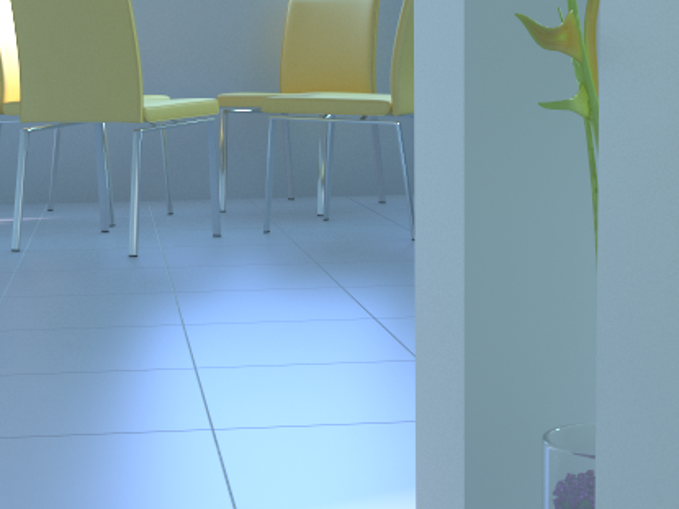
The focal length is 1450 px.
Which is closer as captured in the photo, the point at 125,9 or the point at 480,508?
the point at 480,508

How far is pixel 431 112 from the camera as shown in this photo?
2.81 ft

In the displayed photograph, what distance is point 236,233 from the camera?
408 centimetres

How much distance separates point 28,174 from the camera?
5.02 meters

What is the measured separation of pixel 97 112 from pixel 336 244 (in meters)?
0.71

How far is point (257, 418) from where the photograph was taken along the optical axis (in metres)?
1.93

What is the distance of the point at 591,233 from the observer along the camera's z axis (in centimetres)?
80

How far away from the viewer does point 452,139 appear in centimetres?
81

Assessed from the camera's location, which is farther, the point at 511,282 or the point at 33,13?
the point at 33,13

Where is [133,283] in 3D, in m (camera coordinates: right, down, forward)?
(-0.45, 0.06, 3.13)

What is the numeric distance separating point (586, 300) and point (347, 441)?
1.03m

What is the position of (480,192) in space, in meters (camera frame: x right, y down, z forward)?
(0.08, -0.03, 0.78)

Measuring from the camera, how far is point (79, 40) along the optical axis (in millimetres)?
3577

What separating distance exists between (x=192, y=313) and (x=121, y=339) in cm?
28

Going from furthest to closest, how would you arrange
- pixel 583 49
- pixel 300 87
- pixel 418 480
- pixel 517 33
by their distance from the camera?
pixel 300 87
pixel 418 480
pixel 517 33
pixel 583 49

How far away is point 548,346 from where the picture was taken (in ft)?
2.63

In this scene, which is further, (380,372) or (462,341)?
(380,372)

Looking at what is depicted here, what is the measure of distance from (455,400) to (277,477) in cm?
86

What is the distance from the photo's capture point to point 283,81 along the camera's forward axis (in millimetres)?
4941

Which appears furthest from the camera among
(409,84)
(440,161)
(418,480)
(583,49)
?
(409,84)

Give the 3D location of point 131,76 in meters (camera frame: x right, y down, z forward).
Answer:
(-0.52, -0.44, 3.57)

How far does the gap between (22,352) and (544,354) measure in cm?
170

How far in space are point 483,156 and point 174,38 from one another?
14.3 ft
